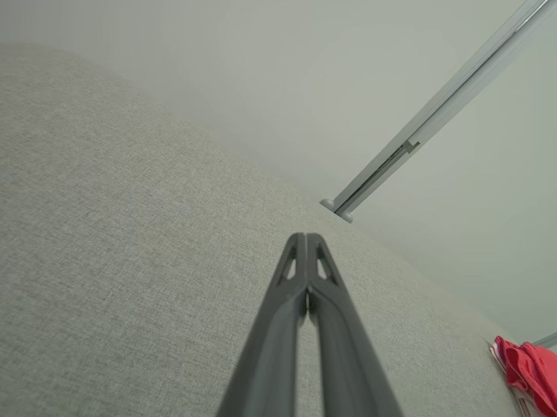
From where the picture was taken, pixel 79,142 is about 26 cm away.
Comparing how far pixel 265,120 and pixel 109,271 are from the camera, the nearer is pixel 109,271.
The vector from pixel 445,144 to pixel 109,271 has a length of 73 cm.
